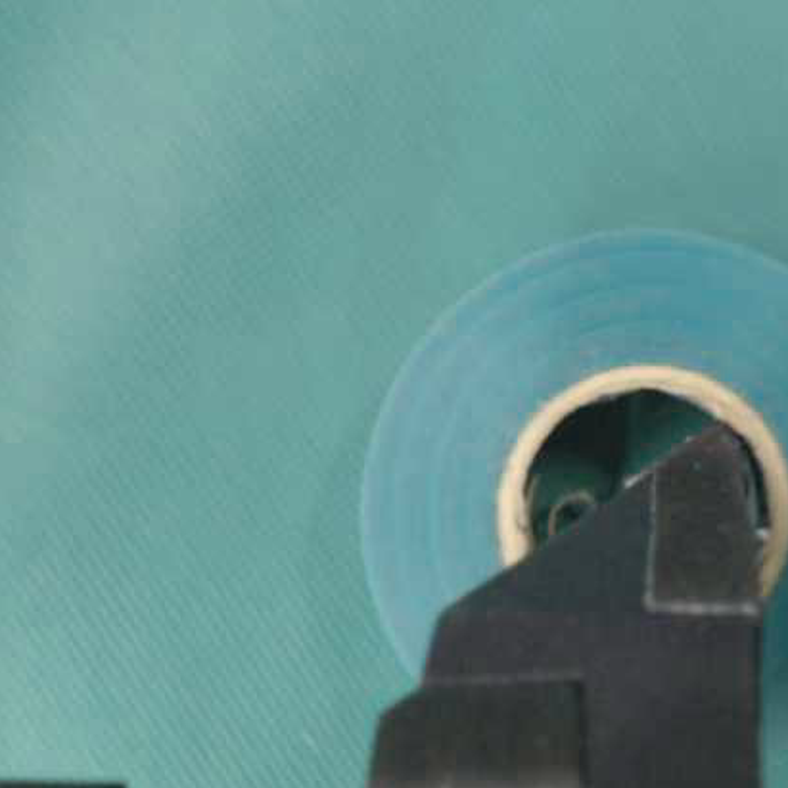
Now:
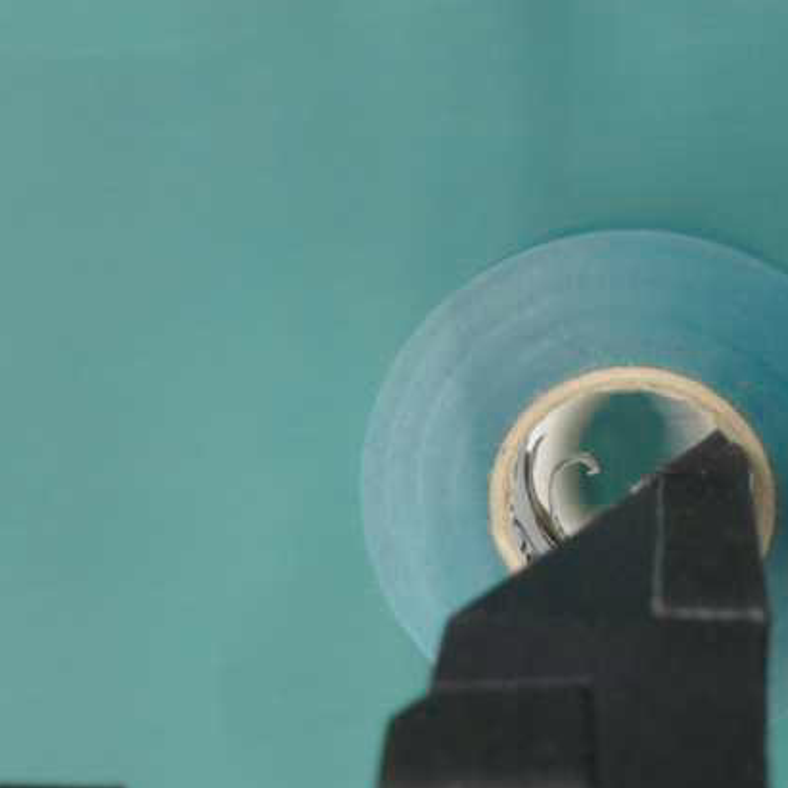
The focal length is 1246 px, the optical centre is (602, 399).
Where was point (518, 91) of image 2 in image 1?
out of view
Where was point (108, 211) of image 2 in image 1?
out of view
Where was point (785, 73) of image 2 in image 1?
out of view
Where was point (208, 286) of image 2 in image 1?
out of view
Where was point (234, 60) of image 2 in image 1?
out of view
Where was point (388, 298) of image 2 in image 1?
out of view
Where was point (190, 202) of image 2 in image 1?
out of view
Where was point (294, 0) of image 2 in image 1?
out of view
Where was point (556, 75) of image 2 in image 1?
out of view
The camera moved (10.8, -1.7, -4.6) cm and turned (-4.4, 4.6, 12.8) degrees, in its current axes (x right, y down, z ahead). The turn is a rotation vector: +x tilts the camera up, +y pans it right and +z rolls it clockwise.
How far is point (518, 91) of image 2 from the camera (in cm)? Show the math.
In image 1: out of view, so can't triangulate
Estimated depth ≈ 23.8 cm
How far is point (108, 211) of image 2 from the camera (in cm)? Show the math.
In image 1: out of view, so can't triangulate
Estimated depth ≈ 22.3 cm
